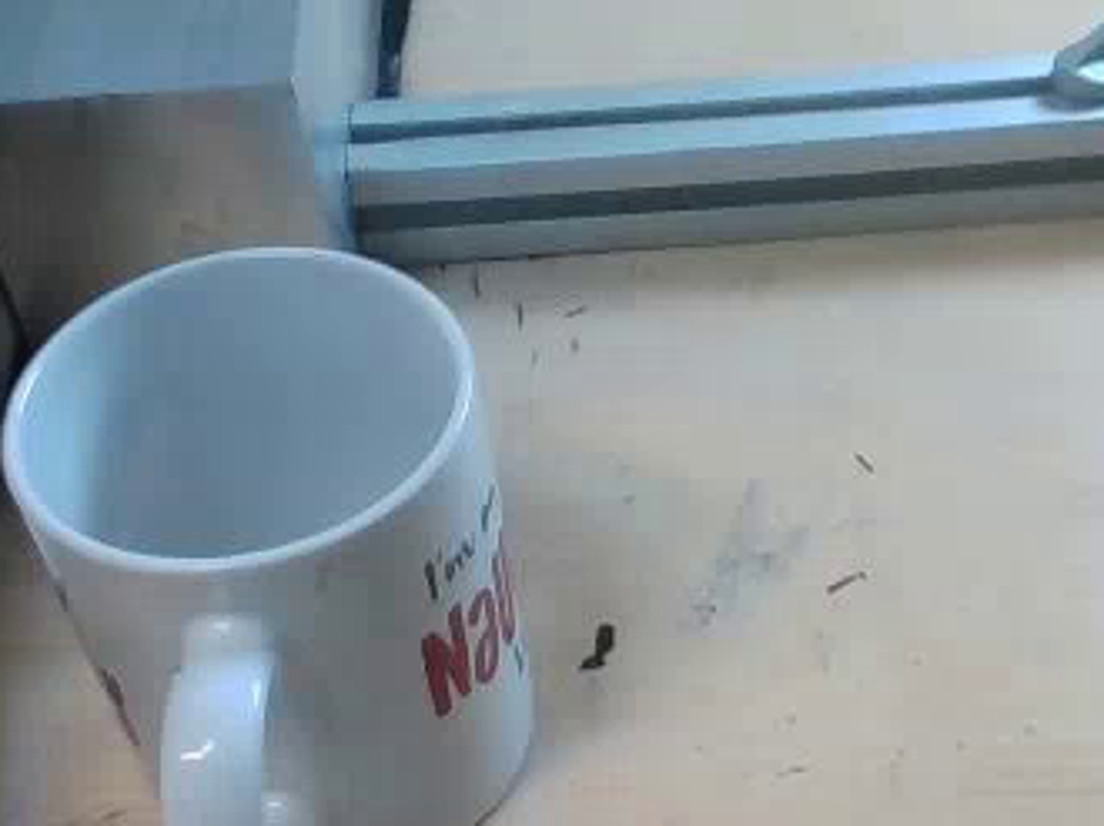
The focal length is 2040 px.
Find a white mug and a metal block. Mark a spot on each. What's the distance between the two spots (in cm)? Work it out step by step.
White mug: at (245, 449), depth ≈ 40.5 cm
Metal block: at (162, 68), depth ≈ 44.5 cm
Offset in the image plane ≈ 9.0 cm
Depth offset = 44.5 − 40.5 = 4.0 cm
Total distance = √(offset in the image plane² + depth offset²) = √(9.0² + 4.0²) = 9.8 cm
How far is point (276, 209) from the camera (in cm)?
46.1
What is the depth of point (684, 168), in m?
0.50
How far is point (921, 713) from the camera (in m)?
0.42
